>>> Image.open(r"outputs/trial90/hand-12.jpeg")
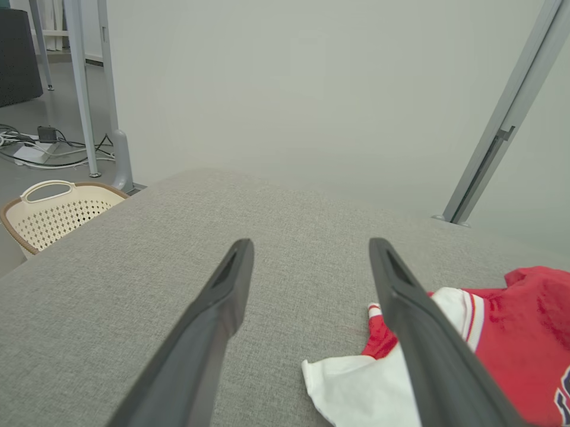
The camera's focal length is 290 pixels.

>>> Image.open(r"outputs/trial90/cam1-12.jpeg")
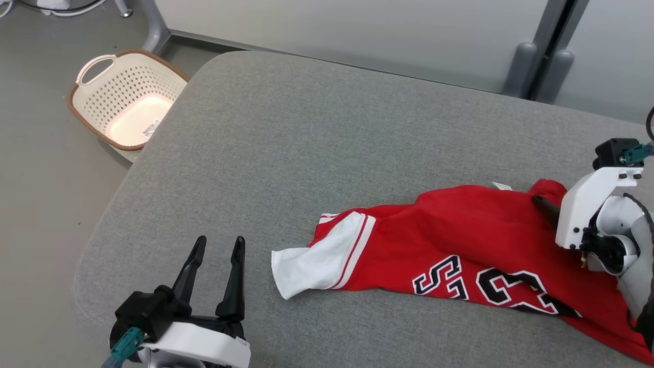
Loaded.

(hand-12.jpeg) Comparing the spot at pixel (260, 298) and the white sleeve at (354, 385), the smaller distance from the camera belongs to the white sleeve at (354, 385).
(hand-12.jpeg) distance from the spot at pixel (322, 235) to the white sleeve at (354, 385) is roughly 0.192 m
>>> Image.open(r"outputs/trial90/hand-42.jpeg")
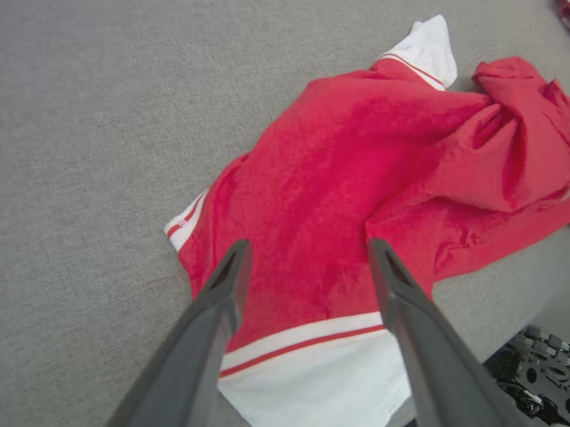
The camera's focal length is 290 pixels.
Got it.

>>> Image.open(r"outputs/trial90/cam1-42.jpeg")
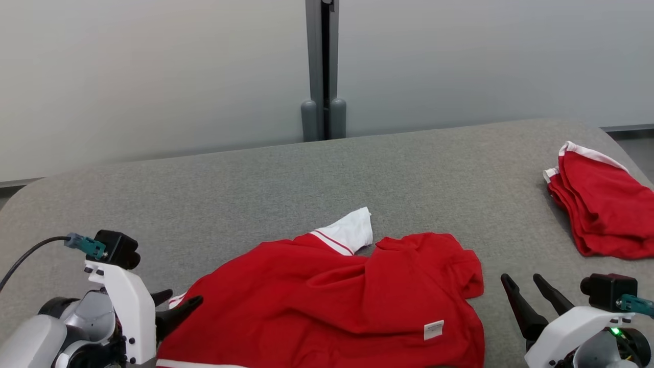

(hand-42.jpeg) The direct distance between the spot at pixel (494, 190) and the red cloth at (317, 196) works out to 0.137 m.
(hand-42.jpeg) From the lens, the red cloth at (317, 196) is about 0.195 m away.
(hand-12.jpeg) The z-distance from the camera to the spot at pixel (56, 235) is 0.794 m.
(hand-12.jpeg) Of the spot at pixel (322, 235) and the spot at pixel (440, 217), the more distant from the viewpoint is the spot at pixel (440, 217).
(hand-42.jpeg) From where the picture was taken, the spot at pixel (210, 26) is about 0.244 m away.
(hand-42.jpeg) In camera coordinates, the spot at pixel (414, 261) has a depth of 0.195 m.
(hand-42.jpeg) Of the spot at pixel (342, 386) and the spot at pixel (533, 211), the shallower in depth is the spot at pixel (342, 386).
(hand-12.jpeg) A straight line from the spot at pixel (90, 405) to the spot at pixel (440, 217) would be 0.798 m long.
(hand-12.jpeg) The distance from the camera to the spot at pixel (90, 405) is 0.170 m.
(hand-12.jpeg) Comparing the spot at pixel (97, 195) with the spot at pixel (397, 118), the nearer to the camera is the spot at pixel (397, 118).
